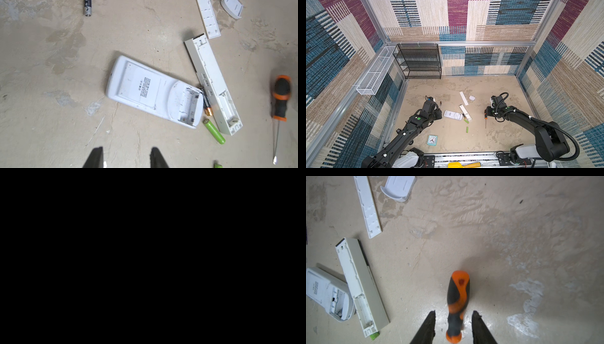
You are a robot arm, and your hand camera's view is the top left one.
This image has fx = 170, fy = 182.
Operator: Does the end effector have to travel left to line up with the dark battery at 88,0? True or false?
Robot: true
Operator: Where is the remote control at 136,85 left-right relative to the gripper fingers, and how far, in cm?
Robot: 1.7 cm to the right
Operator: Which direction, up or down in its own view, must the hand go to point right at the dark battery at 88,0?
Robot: up
